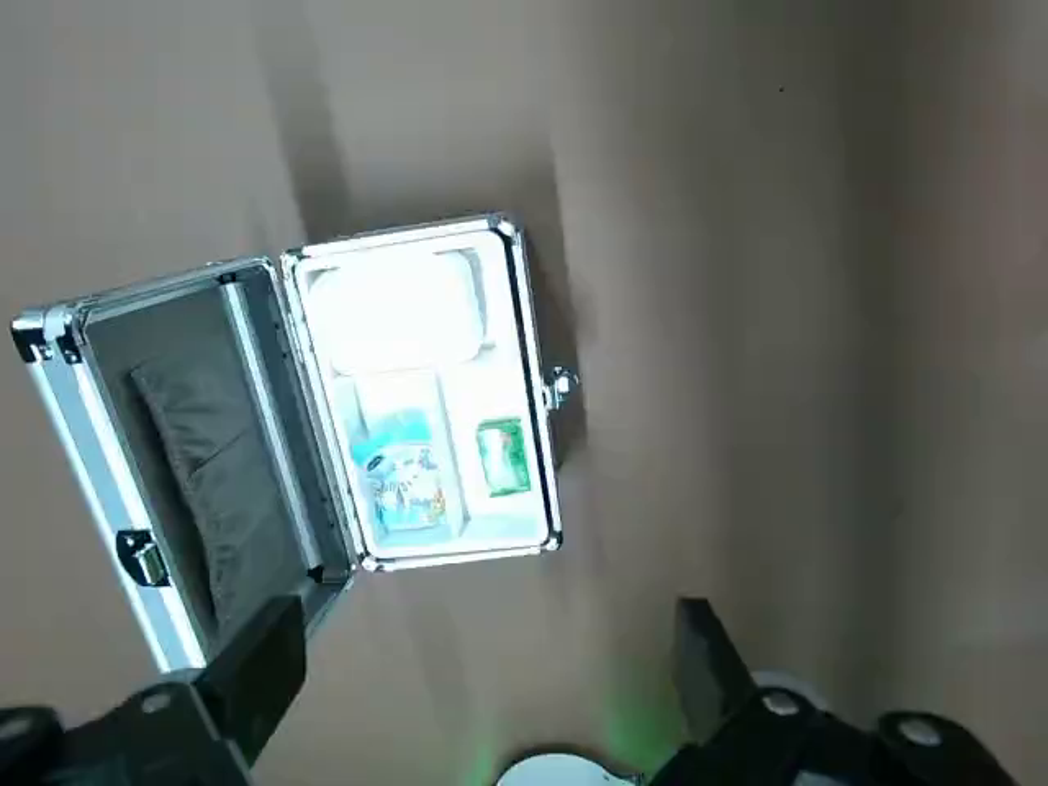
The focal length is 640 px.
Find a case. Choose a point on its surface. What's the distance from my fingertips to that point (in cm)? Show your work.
Where the fingertips would meet: at (493, 608), depth ~ 15.6 cm
Case: at (289, 424), depth ~ 46.1 cm
Ahead = object depth - fingertip depth = 46.1 - 15.6 = 30.5 cm
Right of the fingertips ~ -16.5 cm
Down from the fingertips ~ -3.4 cm
Total distance = sqrt(ahead**2 + right**2 + down**2) = sqrt(30.5**2 + (-16.5)**2 + (-3.4)**2) = 34.8 cm
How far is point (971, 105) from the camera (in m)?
0.49
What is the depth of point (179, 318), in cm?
37.6
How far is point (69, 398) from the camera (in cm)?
28.9
